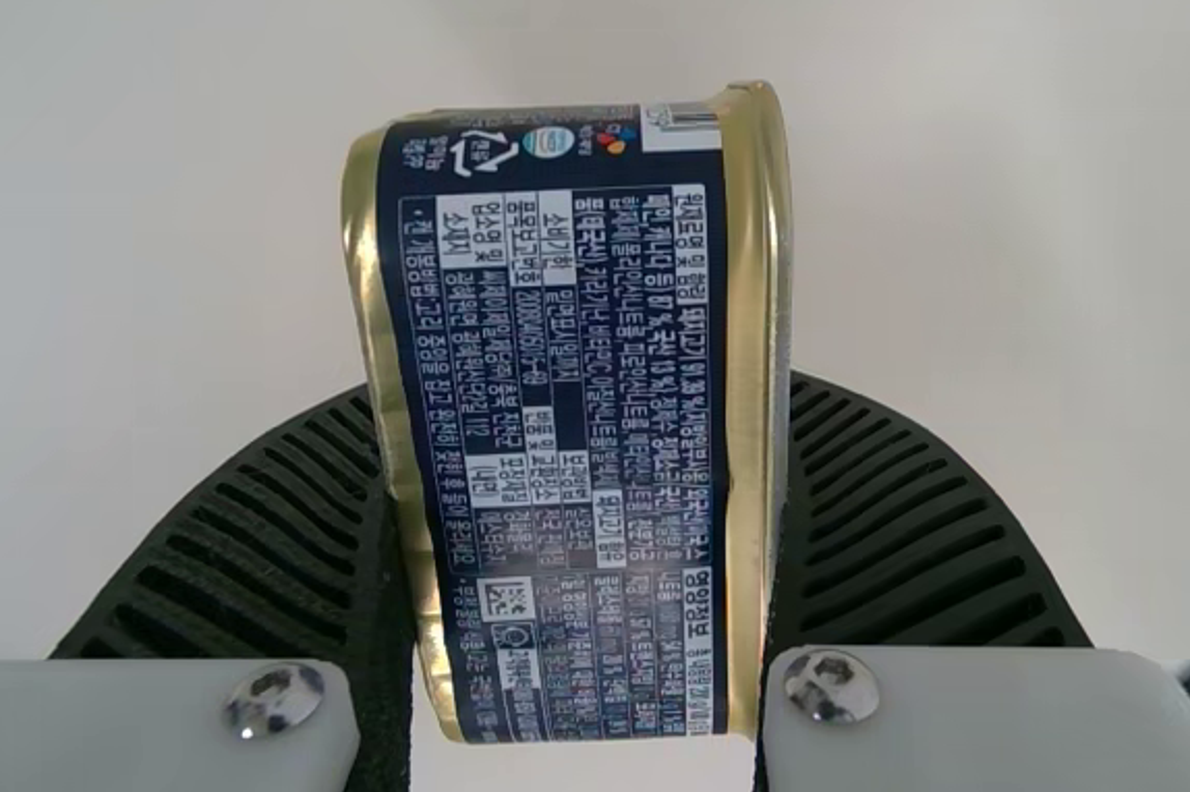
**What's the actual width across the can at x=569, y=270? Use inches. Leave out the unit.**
1.8

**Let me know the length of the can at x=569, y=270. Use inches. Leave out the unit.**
3.1

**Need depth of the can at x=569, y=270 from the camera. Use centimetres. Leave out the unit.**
8.6

